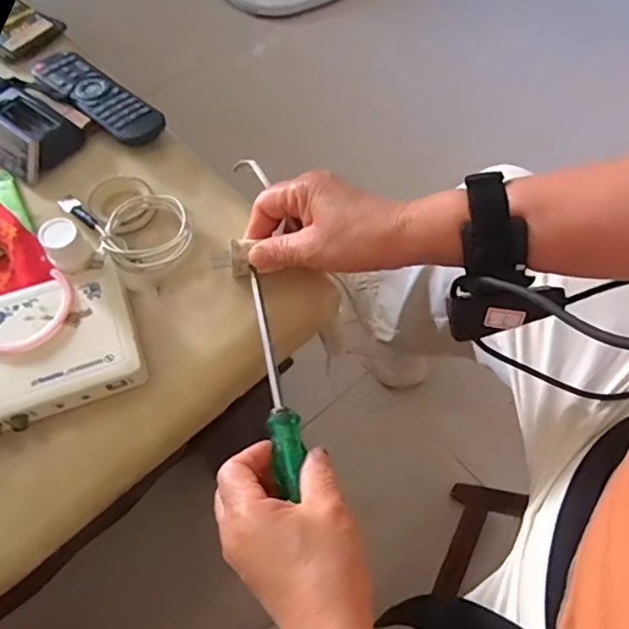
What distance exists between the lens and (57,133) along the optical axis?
1.497ft

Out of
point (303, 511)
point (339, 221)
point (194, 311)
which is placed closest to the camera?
point (303, 511)

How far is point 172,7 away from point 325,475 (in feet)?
4.355

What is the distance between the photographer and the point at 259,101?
4.693 ft

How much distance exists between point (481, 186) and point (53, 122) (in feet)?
1.161

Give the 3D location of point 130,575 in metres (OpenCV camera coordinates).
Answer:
(-0.233, 0.331, 0.691)

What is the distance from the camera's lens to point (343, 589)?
0.271 metres

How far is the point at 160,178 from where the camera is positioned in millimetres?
451

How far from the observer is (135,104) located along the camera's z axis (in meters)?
0.463

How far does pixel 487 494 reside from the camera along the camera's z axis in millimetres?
798

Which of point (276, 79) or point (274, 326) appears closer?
point (274, 326)

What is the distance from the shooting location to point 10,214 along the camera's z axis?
0.417 m

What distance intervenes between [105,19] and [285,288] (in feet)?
3.783

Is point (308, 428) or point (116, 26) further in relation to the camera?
point (116, 26)

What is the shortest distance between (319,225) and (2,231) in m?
0.240

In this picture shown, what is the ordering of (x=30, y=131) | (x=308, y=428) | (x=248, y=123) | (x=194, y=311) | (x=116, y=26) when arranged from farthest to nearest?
(x=248, y=123) > (x=116, y=26) > (x=308, y=428) > (x=30, y=131) > (x=194, y=311)

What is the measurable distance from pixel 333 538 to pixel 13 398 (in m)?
0.214

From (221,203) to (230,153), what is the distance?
1009mm

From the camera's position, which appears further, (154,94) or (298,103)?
(298,103)

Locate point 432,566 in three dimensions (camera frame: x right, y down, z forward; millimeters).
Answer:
(173, 369, 800)

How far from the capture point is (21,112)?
0.468 metres

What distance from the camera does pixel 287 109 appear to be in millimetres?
1464

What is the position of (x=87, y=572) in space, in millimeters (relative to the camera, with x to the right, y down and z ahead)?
(-274, 311, 656)
